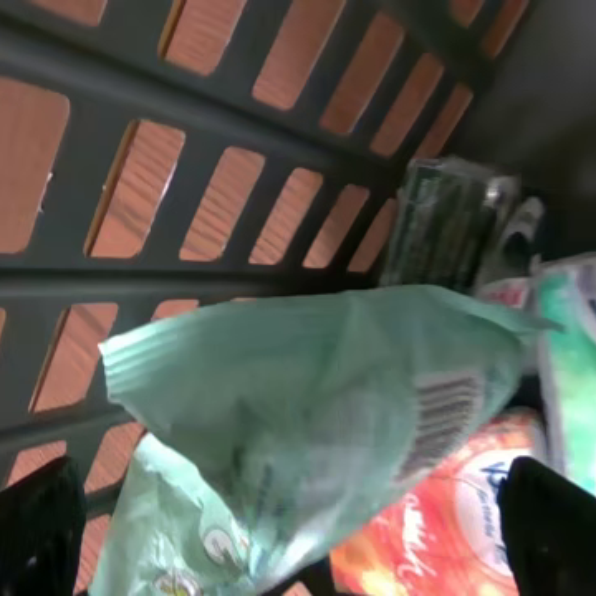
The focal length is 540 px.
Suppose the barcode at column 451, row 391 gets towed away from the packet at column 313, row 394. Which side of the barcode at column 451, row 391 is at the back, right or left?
Left.
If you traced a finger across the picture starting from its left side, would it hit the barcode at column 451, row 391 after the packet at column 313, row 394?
Yes.
